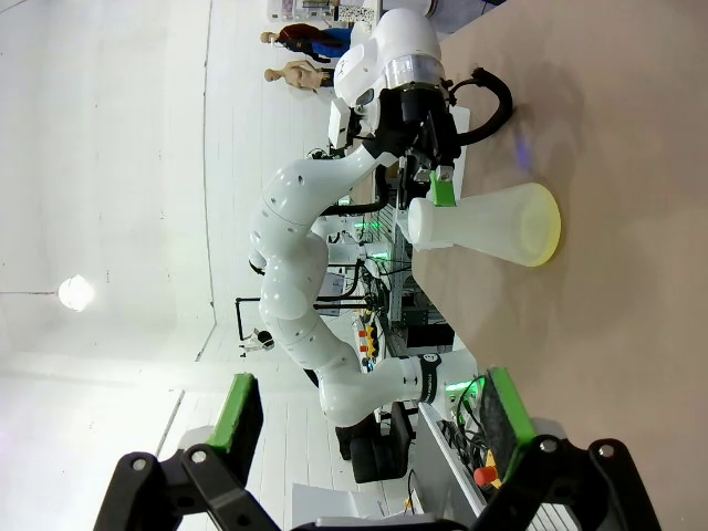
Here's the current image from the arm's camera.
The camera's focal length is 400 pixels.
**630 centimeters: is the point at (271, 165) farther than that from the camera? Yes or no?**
no

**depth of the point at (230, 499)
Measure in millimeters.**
78 millimeters

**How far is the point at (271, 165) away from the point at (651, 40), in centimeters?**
434.5 centimeters

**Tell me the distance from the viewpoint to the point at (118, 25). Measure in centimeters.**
324.4 centimeters

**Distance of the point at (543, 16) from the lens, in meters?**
0.399 meters

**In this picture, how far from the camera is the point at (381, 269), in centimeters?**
209.9 centimeters

